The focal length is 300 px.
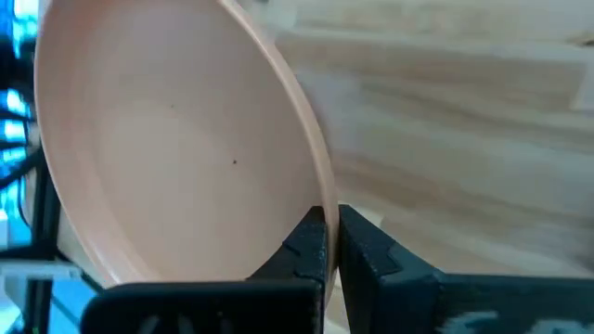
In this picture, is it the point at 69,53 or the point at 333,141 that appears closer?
the point at 69,53

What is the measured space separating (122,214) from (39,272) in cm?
60.6

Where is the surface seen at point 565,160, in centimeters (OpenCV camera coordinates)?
(20.5, -0.5, 23.0)

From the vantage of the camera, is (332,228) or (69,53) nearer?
(332,228)

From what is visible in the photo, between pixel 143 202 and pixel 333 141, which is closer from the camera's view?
pixel 143 202

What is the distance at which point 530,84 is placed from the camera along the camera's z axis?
240mm

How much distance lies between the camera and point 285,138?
0.383 feet

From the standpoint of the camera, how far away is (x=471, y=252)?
0.26 m

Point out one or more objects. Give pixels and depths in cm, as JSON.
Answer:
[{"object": "round tan plate", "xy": [176, 147], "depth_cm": 15.4}]

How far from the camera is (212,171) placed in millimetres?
147

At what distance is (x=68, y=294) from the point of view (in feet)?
2.08

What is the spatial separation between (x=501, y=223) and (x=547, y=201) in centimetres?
3.6

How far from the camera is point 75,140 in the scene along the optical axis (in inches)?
7.24

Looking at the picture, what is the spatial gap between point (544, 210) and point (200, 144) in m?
0.26

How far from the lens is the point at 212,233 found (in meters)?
0.15

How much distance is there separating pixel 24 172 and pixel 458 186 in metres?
0.75

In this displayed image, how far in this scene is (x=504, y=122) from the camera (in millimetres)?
249

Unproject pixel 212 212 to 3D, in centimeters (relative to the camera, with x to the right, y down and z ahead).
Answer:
(-4.6, 2.3, 15.2)
